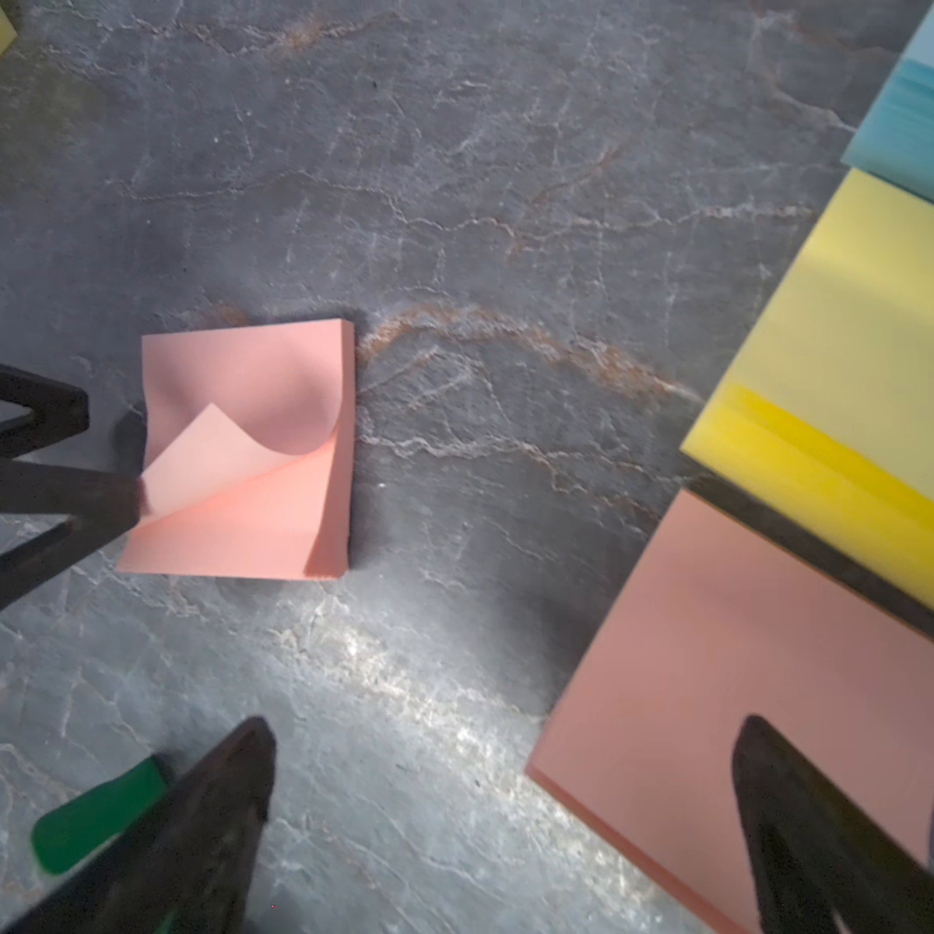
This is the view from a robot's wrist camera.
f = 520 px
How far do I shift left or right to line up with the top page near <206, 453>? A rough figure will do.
Left by 4 inches.

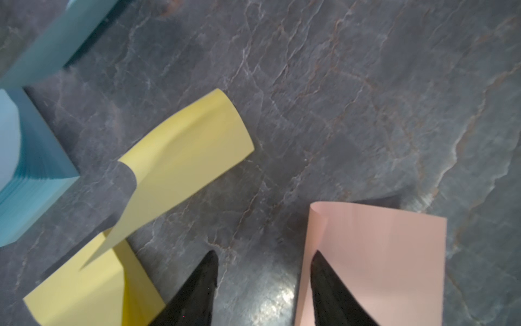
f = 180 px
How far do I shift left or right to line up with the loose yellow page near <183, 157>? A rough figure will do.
Left by 2 inches.

